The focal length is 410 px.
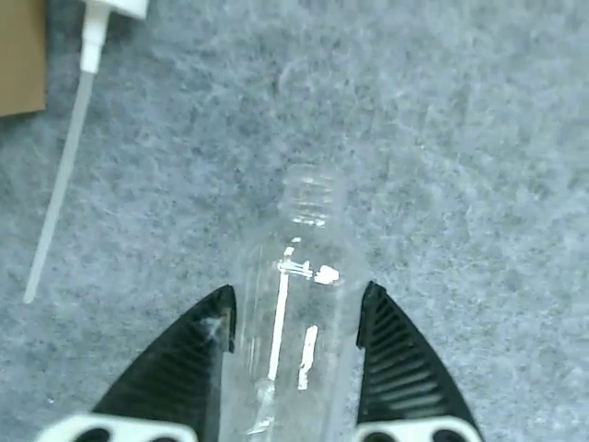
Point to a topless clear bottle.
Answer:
(299,250)

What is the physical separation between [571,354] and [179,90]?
0.551 ft

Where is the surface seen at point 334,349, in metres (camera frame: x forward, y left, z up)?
(0.147, -0.010, -0.045)

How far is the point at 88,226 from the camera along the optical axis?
0.138 m

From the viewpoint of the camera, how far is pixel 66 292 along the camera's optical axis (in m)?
0.146

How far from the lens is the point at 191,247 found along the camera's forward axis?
141mm

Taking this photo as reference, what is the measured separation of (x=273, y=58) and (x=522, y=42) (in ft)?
0.241

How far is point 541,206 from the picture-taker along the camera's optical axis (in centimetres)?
13.9

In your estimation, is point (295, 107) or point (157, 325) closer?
point (295, 107)

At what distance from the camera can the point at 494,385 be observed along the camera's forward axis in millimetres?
162

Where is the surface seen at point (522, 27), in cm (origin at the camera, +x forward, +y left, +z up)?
(12.1, -6.3, 5.7)

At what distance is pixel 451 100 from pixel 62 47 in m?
0.116

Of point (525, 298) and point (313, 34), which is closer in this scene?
point (313, 34)

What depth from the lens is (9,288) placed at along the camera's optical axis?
0.145m

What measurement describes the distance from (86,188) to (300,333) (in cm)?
8.5

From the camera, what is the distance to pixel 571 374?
6.33 inches

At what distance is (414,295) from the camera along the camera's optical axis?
149mm
